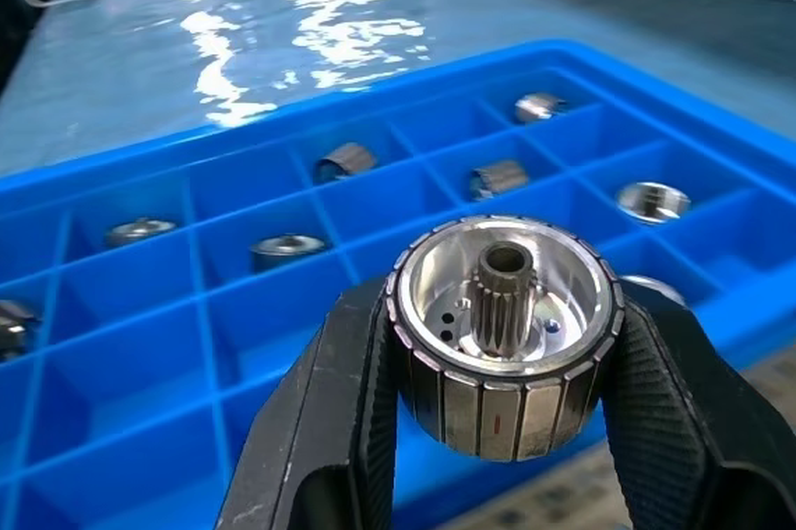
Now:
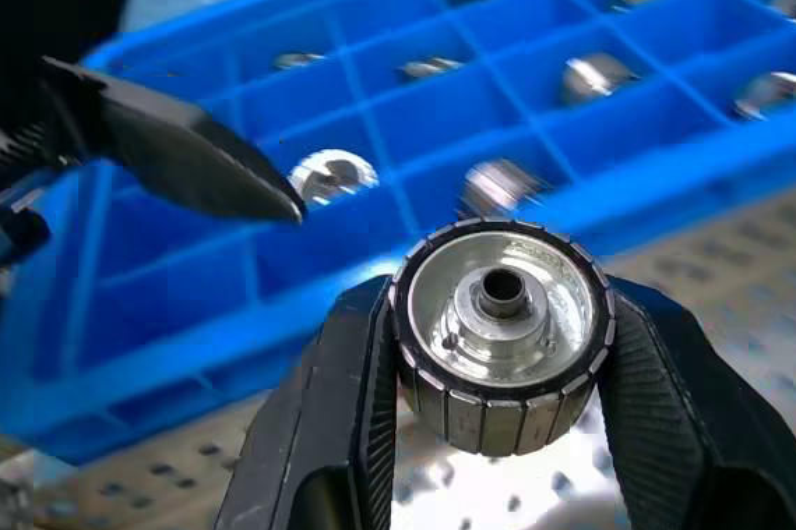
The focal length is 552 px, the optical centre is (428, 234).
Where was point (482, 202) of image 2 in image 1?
hidden
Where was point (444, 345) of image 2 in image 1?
moved
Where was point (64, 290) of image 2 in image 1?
out of view
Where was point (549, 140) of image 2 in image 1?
hidden
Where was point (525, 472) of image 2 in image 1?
out of view
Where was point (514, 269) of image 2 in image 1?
moved
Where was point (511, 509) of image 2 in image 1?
out of view
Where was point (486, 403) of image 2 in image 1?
on the gripper
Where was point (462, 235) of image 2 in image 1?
moved
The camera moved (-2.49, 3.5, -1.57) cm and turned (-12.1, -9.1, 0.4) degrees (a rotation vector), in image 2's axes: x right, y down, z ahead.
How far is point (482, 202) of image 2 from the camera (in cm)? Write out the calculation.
In image 1: hidden, so can't triangulate
Estimated depth ~ 19.4 cm
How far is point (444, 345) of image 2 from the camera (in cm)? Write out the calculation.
In image 1: it moved, so can't triangulate
Estimated depth ~ 8.1 cm
